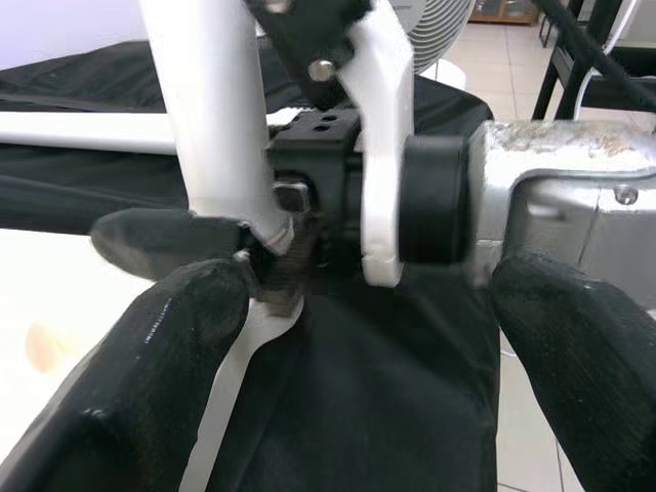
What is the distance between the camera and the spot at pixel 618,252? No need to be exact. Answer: 11cm
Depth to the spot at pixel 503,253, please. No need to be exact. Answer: 11cm
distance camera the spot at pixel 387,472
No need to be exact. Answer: 14cm
